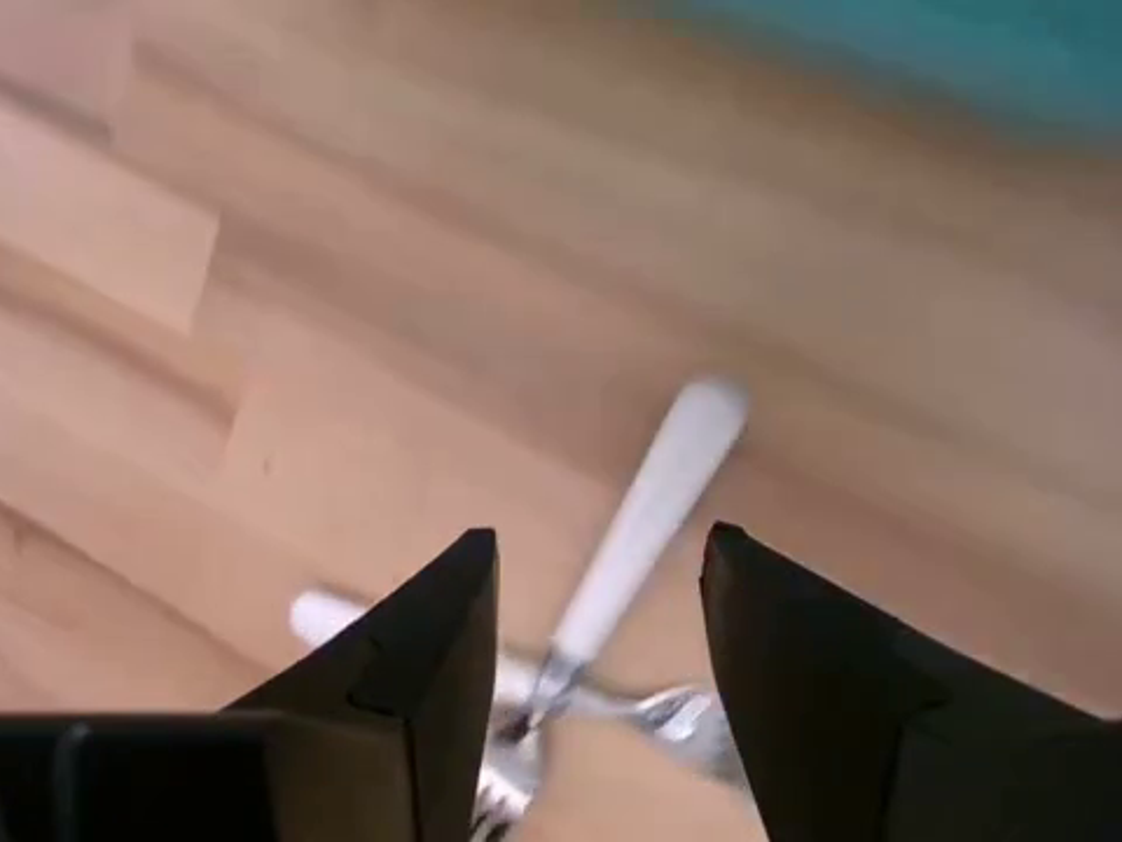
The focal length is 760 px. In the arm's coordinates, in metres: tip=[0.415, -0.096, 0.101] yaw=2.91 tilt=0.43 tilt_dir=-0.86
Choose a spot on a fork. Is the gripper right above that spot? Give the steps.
Fork: pixel (700, 429)
Going straight down, the gripper lands at: (704, 462)
Error right in the picture ≈ -0.001 m
Error up in the picture ≈ 0.008 m
Picture right, in the arm's axes = (cos(yaw), sin(yaw)) = (cos(2.91), sin(2.91)) = (-0.973, 0.230)
Picture up, in the arm's axes = (-sin(yaw), cos(yaw)) = (-0.230, -0.973)
Move = error right × picture right + error up × picture up = -0.001 × (-0.973, 0.230) + 0.008 × (-0.230, -0.973) = (-0.001, -0.008) m
Goal = tip + move = (0.415, -0.096) + (-0.001, -0.008) = (0.414, -0.104) m
Distance to move = √((-0.001)² + (-0.008)²) = 0.008 m
Lined up (within 0.02 m)? 0.008 < 0.02, so yes
